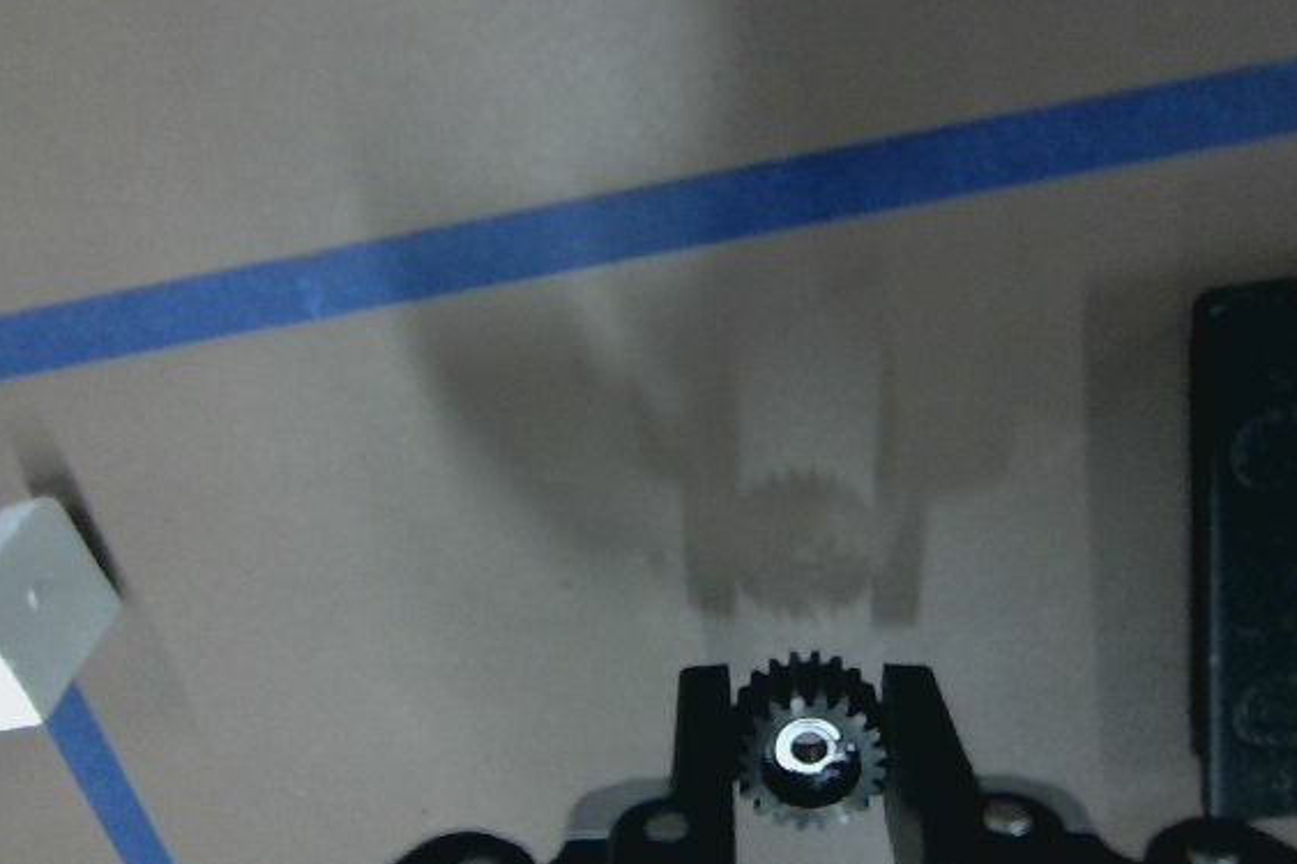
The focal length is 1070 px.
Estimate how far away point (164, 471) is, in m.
0.167
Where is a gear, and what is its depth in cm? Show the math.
Position in the image: (812, 749)
Edges: (809, 657), (814, 823)
Size in the image = sqrt((814 - 809)**2 + (823 - 657)**2) = 166 px
True size ~ 2.3 cm
Distance = focal length * true size / size in the image = 1070 * 2.3 / 166 = 14.8 cm
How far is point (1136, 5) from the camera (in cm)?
13.4
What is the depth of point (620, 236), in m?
0.149
